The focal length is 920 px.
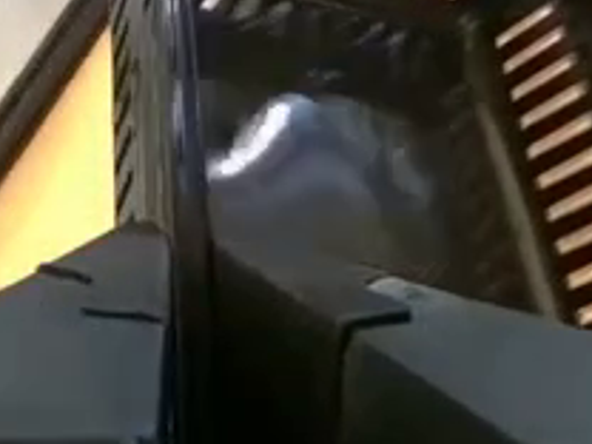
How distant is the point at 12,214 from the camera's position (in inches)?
19.40

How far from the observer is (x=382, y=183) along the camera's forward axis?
229 mm

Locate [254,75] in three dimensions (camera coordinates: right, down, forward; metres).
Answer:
(-0.011, -0.036, 0.226)

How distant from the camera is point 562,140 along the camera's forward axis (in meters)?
0.239

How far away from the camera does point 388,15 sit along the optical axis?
0.258 metres

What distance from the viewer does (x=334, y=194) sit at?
0.721ft

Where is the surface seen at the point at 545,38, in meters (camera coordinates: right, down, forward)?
(0.061, -0.047, 0.249)

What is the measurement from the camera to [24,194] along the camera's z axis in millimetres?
497

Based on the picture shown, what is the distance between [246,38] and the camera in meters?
0.231

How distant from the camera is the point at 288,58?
0.769 ft

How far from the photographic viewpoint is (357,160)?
228mm
